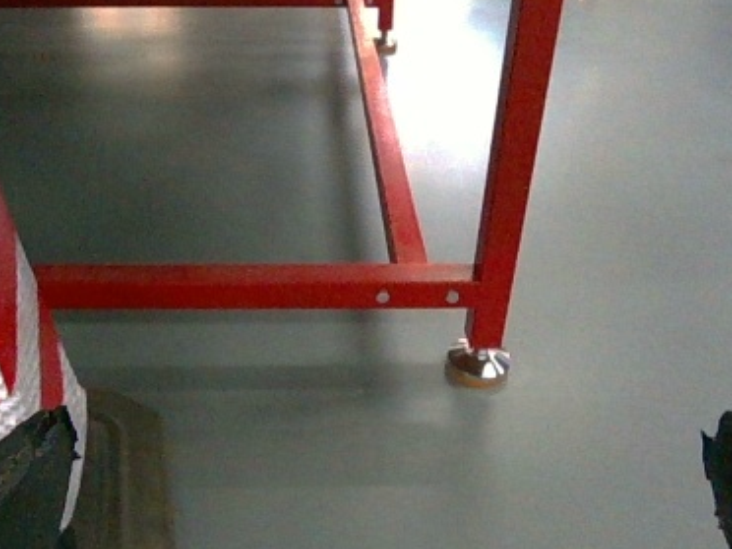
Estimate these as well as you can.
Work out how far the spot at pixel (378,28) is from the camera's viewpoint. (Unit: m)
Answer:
2.043 metres
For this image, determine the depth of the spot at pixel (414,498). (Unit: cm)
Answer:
81.6 centimetres
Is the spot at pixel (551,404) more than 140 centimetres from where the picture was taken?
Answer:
no
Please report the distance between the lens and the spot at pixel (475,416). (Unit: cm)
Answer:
92.2 centimetres
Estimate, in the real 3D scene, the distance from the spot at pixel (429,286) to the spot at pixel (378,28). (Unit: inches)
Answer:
51.9 inches
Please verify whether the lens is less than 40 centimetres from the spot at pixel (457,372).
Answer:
no
